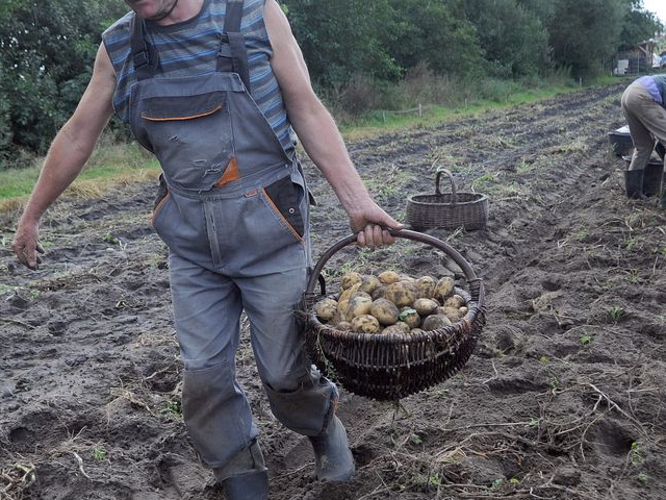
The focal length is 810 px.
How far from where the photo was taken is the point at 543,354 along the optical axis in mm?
4925

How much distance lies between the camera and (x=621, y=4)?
49.0m

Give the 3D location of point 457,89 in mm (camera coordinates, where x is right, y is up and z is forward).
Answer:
(4520, 5903, 31086)

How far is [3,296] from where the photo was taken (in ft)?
21.3

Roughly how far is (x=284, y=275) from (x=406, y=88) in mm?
25969

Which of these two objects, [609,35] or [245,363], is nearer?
[245,363]

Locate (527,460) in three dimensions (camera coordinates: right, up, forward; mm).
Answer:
(866, -950, 3693)

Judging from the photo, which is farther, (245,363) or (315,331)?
(245,363)

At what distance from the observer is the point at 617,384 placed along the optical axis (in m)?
4.41

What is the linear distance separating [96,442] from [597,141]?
559 inches

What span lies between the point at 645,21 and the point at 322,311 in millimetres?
64189

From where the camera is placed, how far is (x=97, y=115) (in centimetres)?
301

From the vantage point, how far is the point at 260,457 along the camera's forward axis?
10.4ft

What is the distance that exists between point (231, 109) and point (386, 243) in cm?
70

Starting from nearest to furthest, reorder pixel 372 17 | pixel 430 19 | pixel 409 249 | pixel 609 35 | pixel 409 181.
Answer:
1. pixel 409 249
2. pixel 409 181
3. pixel 372 17
4. pixel 430 19
5. pixel 609 35

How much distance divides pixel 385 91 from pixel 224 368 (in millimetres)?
24715

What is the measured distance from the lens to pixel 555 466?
11.9 feet

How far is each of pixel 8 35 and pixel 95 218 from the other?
1041 cm

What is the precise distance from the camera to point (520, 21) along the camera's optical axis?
132ft

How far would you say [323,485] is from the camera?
11.2 ft

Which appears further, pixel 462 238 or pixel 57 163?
pixel 462 238

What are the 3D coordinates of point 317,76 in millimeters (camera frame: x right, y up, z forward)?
(-520, 5355, 25697)

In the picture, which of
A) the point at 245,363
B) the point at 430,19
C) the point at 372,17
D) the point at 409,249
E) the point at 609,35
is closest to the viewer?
the point at 245,363
